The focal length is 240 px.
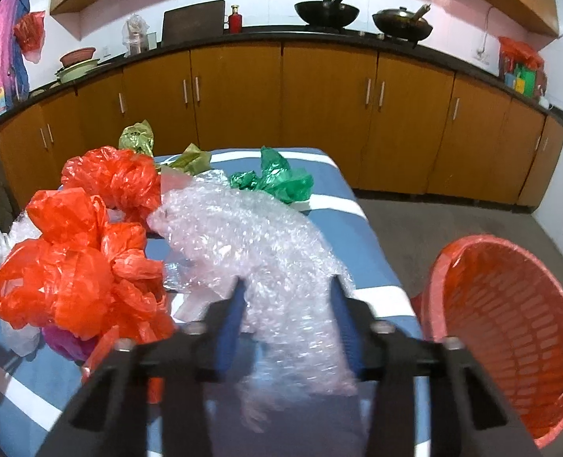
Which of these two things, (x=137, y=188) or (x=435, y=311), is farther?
(x=137, y=188)

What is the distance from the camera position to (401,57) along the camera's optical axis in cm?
69.7

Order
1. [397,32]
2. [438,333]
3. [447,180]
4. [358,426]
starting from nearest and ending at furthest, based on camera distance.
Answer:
[358,426] → [438,333] → [397,32] → [447,180]

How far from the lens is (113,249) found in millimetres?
122

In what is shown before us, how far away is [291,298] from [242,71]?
96.0 cm

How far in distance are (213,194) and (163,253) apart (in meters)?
0.101

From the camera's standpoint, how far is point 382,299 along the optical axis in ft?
0.575

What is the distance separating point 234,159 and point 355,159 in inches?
31.51

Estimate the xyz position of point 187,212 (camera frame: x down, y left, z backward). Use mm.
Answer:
(-10, 58, -144)

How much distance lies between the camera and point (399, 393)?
47 millimetres

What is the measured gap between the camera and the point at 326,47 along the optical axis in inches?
28.35

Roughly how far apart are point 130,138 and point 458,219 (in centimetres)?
138.3

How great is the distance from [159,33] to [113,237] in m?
1.674

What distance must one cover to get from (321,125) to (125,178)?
0.892 m

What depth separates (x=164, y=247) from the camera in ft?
0.736

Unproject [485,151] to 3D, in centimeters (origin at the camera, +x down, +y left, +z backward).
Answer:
(-39.0, -105.1, -87.3)

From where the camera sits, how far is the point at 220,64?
2.574ft

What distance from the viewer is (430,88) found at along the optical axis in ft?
2.475

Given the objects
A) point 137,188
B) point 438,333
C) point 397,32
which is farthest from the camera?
point 397,32

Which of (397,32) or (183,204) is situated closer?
(183,204)

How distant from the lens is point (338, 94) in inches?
33.09

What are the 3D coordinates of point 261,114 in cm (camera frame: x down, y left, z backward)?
(-46.9, 8.6, -92.1)

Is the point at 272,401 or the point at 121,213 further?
the point at 121,213
